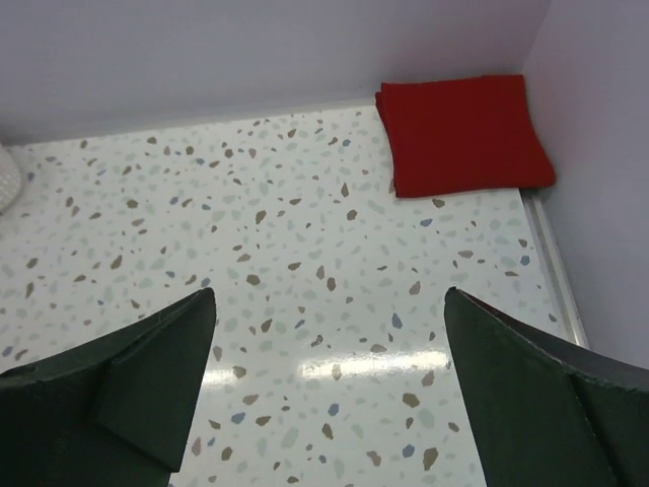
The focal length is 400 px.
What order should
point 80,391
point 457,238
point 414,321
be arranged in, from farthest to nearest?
point 457,238 > point 414,321 > point 80,391

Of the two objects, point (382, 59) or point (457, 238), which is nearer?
point (457, 238)

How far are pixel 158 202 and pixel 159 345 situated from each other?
0.597 meters

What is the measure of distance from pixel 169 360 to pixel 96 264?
1.931 ft

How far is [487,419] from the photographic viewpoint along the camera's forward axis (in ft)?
0.357

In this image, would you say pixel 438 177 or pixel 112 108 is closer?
pixel 438 177

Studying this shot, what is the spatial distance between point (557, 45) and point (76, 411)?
68.4 centimetres

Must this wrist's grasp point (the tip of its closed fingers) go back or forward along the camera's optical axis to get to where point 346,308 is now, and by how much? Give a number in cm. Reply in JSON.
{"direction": "forward", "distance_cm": 39.6}

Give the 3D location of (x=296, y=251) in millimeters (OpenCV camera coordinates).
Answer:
(-53, 2, 585)

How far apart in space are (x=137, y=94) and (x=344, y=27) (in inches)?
14.28

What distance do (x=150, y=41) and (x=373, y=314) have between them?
0.510 meters

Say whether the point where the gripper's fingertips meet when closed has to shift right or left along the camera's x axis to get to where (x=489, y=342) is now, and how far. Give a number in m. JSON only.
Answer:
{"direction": "right", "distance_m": 0.044}

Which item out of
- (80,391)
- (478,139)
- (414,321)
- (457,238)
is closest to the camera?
(80,391)

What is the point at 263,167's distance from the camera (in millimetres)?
650

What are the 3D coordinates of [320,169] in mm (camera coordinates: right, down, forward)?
(-19, -128, 639)

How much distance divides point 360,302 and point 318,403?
14.0cm

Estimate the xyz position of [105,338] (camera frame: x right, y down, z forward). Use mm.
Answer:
(-55, 22, 96)

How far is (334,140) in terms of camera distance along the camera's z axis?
2.164ft

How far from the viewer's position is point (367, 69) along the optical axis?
651mm

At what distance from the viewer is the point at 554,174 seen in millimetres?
586

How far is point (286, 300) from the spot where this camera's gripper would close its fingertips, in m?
0.416

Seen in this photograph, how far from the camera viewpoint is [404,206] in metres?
0.600

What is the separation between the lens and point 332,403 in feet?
1.637

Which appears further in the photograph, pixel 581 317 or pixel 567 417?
pixel 581 317

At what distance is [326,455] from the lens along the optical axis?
1.562ft

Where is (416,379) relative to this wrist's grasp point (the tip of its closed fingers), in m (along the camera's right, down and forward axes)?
(0.107, 0.146, 0.352)

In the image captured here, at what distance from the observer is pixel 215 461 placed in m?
0.482
